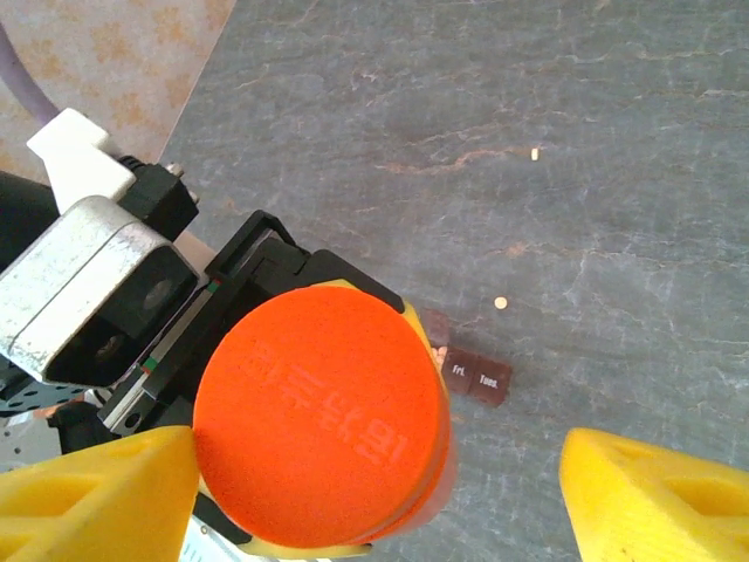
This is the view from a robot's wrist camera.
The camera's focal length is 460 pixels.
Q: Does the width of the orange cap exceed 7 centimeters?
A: No.
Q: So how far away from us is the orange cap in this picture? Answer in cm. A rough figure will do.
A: Depth: 9 centimeters.
